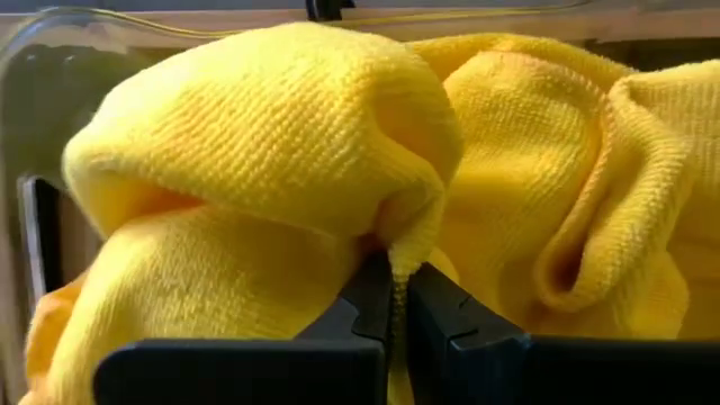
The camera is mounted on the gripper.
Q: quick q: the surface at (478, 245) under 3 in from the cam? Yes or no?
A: No.
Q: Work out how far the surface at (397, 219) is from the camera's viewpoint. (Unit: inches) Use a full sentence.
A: In camera coordinates, the surface at (397, 219) has a depth of 3.7 in.
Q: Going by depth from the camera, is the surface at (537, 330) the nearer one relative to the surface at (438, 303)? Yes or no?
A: No.
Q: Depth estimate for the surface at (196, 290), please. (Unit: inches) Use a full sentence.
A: The z-distance from the camera to the surface at (196, 290) is 3.8 in.
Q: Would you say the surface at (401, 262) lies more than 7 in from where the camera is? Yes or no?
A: No.
